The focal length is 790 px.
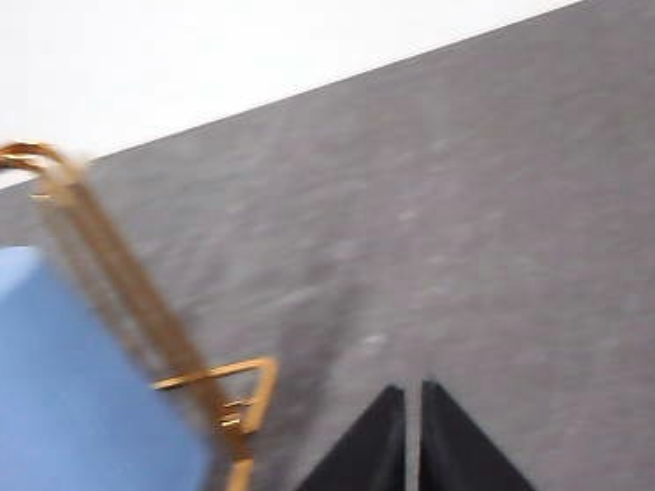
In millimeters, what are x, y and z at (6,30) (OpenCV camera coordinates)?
(-300, -203, 778)

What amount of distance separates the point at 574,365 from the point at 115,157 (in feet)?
1.983

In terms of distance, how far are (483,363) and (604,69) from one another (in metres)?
0.288

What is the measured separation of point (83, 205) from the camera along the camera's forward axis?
0.318 meters

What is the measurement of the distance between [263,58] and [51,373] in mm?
517

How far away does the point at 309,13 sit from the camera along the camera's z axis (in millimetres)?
718

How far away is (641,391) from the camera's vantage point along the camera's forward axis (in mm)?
309

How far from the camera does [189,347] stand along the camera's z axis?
359 millimetres

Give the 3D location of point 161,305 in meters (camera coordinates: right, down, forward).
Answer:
(-0.070, 0.025, 0.346)

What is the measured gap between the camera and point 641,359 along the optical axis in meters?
0.323

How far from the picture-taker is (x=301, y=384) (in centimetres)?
40.7

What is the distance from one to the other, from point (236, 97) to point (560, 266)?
0.463m

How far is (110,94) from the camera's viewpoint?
2.623 feet

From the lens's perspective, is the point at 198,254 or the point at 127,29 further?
the point at 127,29

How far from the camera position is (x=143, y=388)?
1.034ft

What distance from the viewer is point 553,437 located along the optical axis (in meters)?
0.311

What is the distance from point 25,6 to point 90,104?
105 mm

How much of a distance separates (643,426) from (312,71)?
528 millimetres

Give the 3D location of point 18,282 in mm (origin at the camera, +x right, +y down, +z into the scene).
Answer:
(-103, 12, 281)

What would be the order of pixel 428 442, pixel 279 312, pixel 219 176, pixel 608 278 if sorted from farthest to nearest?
pixel 219 176 > pixel 279 312 > pixel 608 278 > pixel 428 442

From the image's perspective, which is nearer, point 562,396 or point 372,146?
point 562,396

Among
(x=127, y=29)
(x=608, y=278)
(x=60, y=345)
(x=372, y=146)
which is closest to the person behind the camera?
(x=60, y=345)

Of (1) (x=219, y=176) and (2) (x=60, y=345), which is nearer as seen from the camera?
(2) (x=60, y=345)
